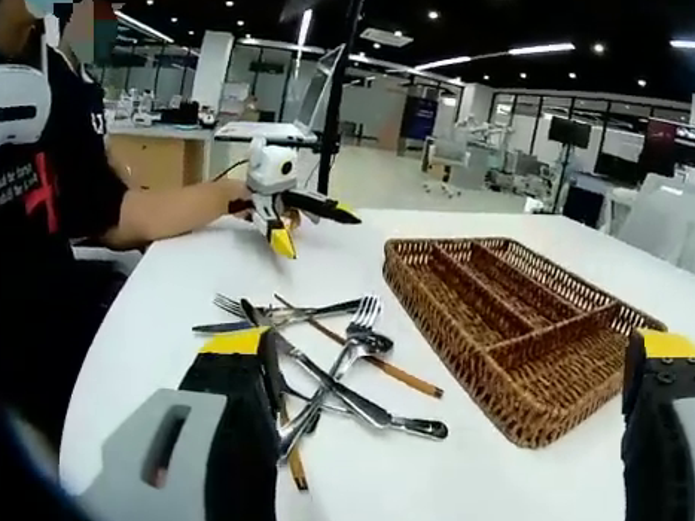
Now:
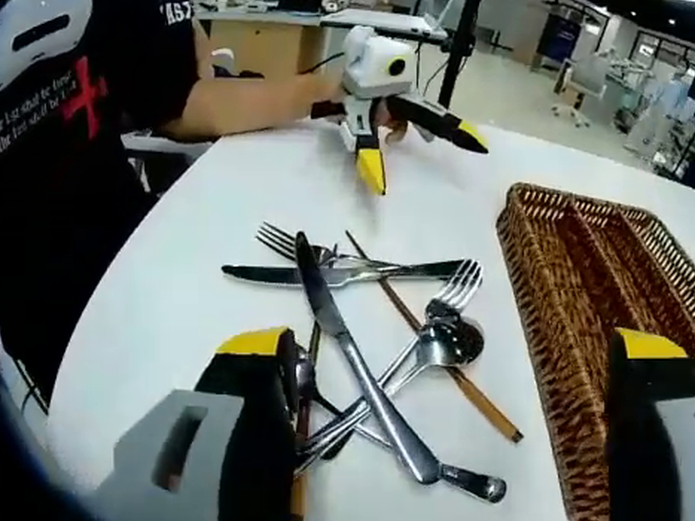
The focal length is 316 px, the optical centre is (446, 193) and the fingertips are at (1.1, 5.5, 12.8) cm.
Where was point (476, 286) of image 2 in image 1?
[377, 311]
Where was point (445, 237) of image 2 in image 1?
[346, 286]
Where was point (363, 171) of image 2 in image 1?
[277, 246]
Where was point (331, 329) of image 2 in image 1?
[283, 351]
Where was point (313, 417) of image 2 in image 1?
[289, 406]
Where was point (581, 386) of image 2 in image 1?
[476, 354]
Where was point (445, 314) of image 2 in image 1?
[361, 330]
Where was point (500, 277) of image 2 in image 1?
[393, 304]
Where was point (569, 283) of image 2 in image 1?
[448, 298]
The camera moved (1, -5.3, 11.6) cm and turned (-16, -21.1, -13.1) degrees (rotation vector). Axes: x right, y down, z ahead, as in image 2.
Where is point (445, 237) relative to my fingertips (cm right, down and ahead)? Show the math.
Match in image 1: (346, 286)
Lens distortion: too large to triangulate
Depth: about 33.1 cm
Right of the camera = (x - centre x) * depth / focal length = (445 - 446) * 33.1 / 316 = -0.1 cm
Down from the camera = (y - centre y) * depth / focal length = (237 - 193) * 33.1 / 316 = 4.6 cm
Offset = (right, down, depth) - fingertips = (-0.1, 4.6, 33.1) - (1.1, 5.5, 12.8) = (-1.2, -0.9, 20.3) cm
Is that point where the fingertips would close? no
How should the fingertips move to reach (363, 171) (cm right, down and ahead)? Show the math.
Match in image 1: (277, 246)
Lens distortion: too large to triangulate
Depth: about 29.5 cm
Right of the camera: about -8.0 cm
Down from the camera: about -2.0 cm
Offset = (right, down, depth) - fingertips = (-8.0, -2.0, 29.5) - (1.1, 5.5, 12.8) = (-9.1, -7.5, 16.7) cm
Is that point where the fingertips would close? no
